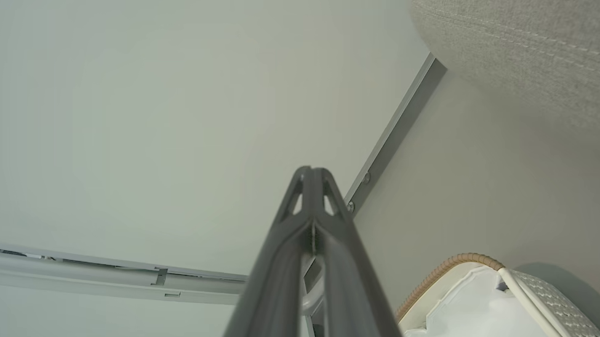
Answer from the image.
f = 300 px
pixel (343, 119)/pixel (454, 53) closer to camera	Pixel (454, 53).
pixel (238, 33) z-depth	55.8 cm.
pixel (317, 16) distance from viewpoint	56.4 cm.
pixel (450, 130) distance from viewpoint	64.5 cm.
spatial distance pixel (454, 53) to pixel (317, 16)	35.7 cm.
pixel (598, 101) distance from lens	15.5 cm.
range to pixel (62, 131)	59.6 cm.
3D dist pixel (450, 130) to pixel (598, 101)	51.8 cm.
